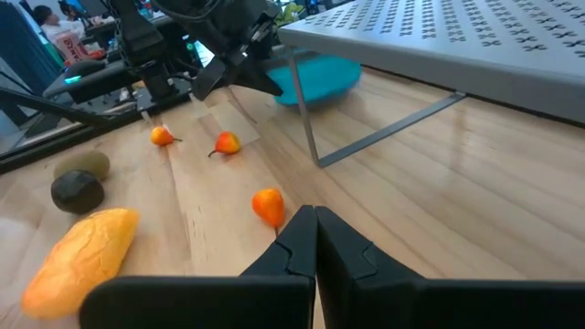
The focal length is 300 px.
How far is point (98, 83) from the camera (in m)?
0.890
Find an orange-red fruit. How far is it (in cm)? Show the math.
Position in the image: (267, 200)
Edge pixels: (258, 214), (284, 201)
Span in pixels = sqrt((284 - 258)^2 + (214 - 201)^2) = 29 px
Physical span ≈ 2.7 cm
Depth = focal length * physical span / span in pixels = 300 * 2.7 / 29 = 27.9 cm
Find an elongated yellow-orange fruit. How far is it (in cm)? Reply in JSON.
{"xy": [86, 256], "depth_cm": 24.8}
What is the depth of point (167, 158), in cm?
45.8
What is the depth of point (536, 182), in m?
0.251
